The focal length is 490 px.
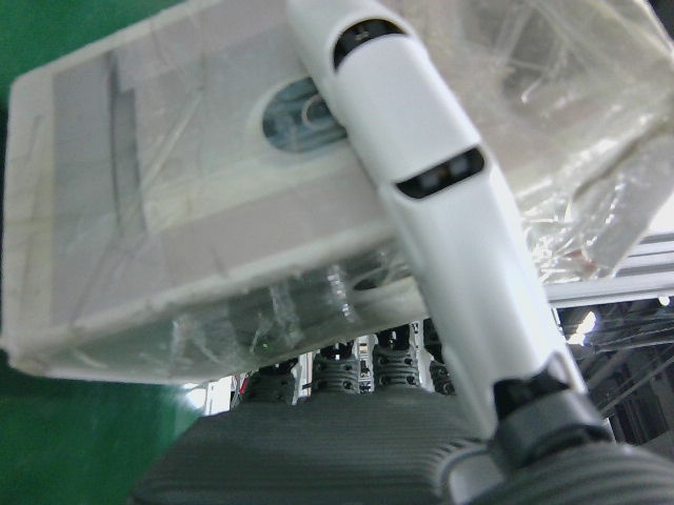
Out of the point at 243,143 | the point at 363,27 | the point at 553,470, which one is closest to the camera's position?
the point at 553,470

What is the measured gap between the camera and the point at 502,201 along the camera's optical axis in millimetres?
72

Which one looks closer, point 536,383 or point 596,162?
point 536,383

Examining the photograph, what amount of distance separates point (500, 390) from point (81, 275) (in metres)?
0.09

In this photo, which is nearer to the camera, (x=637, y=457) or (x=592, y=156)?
(x=637, y=457)

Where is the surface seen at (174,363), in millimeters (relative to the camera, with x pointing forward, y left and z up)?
(130, 44, -29)

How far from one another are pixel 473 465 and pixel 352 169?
5.7 centimetres

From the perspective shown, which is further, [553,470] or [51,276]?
[51,276]

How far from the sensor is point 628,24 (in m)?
0.09

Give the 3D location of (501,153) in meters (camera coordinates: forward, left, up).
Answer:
(0.090, -0.030, 0.019)

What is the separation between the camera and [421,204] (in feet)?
0.24

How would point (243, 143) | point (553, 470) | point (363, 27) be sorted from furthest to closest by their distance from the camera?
point (243, 143) → point (363, 27) → point (553, 470)

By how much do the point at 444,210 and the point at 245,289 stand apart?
1.70 inches

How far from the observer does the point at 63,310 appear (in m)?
0.10

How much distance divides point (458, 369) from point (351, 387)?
100mm

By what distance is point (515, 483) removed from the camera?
6.3 centimetres

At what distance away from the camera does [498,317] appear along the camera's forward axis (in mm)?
68

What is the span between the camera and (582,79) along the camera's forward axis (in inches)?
3.82

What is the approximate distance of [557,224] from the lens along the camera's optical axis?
0.11m

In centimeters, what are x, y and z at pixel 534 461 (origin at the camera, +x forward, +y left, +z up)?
(6.3, -2.5, -2.6)

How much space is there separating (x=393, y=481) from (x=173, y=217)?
0.224 ft

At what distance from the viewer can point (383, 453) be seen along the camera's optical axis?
88 mm

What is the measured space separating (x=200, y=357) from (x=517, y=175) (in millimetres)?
91
